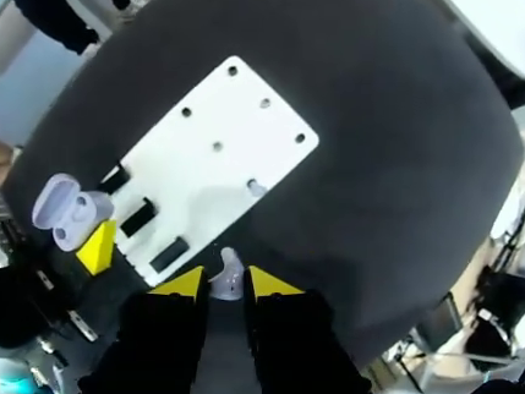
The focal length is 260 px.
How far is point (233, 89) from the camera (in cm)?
31.3
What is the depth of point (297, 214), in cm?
30.6
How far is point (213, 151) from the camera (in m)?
0.313
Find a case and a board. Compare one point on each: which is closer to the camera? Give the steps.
Case: pixel (64, 207), depth ≈ 14.9 cm
Board: pixel (218, 162), depth ≈ 31.2 cm
Comparison: 14.9 < 31.2
Answer: case
